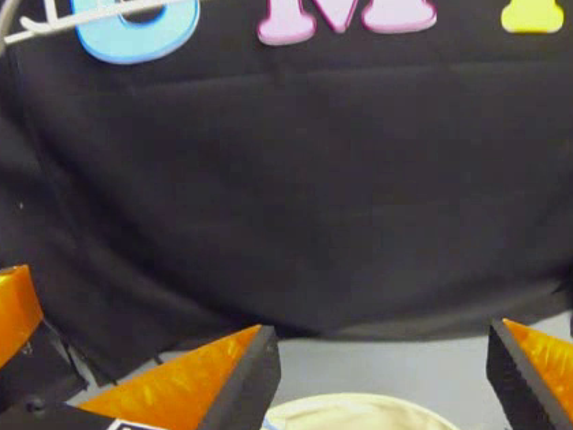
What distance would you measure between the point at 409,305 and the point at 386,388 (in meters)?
0.30

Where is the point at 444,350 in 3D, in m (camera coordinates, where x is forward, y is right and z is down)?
(1.257, 0.465, 0.500)

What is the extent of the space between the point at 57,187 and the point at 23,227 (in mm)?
178

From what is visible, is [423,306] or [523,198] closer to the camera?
[523,198]

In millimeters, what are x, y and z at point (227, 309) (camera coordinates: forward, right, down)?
(1293, -185, 324)

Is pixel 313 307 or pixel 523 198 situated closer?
pixel 523 198

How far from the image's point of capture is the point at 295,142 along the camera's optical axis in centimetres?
94.7

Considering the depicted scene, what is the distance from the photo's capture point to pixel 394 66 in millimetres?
831

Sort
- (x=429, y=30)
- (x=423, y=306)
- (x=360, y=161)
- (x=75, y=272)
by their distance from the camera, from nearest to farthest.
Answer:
(x=429, y=30), (x=360, y=161), (x=75, y=272), (x=423, y=306)

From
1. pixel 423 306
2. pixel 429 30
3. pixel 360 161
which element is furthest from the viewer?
pixel 423 306

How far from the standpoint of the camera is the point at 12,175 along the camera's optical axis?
93.2 centimetres

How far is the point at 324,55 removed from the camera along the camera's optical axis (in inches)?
32.42

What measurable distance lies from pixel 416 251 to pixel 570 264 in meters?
0.58

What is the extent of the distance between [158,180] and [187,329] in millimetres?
597

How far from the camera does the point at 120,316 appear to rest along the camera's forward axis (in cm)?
122.9

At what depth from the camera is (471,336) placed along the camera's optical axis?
4.180 ft

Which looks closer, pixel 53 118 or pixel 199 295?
pixel 53 118

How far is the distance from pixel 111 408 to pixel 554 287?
1526 millimetres

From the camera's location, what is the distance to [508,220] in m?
1.09

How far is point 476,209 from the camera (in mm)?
1060

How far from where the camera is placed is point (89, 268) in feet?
3.67

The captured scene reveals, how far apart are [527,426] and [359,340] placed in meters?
1.32

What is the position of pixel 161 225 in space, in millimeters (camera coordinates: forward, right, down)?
(1091, -320, 40)
